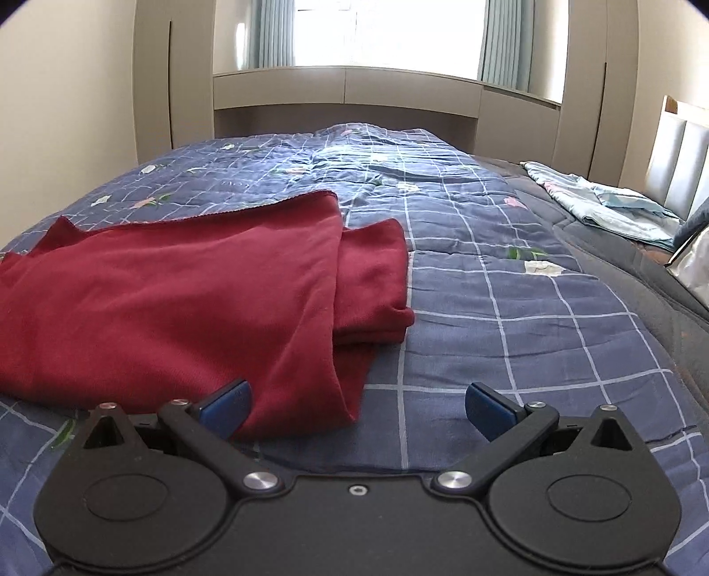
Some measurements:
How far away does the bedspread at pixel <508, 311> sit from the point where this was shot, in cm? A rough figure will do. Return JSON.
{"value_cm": 23}
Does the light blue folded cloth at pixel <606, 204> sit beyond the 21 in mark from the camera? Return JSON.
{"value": true}
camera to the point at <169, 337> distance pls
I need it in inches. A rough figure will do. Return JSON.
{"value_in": 7}
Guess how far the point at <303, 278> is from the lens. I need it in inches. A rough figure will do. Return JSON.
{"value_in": 8}
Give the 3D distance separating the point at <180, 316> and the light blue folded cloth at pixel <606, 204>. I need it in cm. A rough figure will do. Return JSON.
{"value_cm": 100}
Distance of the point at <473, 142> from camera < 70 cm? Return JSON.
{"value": false}
